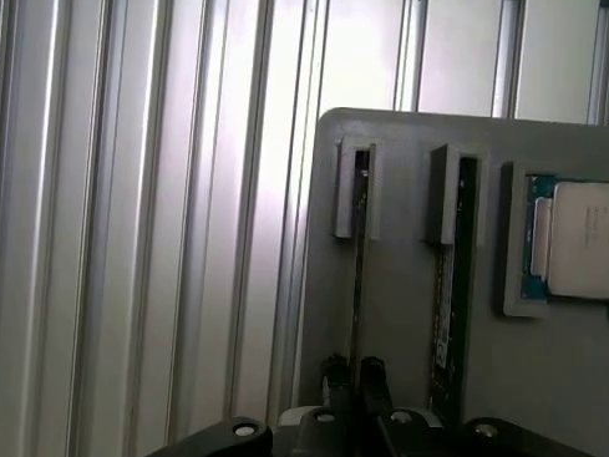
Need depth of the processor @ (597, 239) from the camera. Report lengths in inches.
6.9 in.
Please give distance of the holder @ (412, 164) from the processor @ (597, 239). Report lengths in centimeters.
7.2 cm.
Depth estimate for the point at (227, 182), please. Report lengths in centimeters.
19.7 cm.
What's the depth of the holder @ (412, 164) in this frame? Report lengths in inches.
7.4 in.
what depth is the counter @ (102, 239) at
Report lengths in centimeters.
19.8 cm.
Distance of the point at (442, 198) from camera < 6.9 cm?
No.
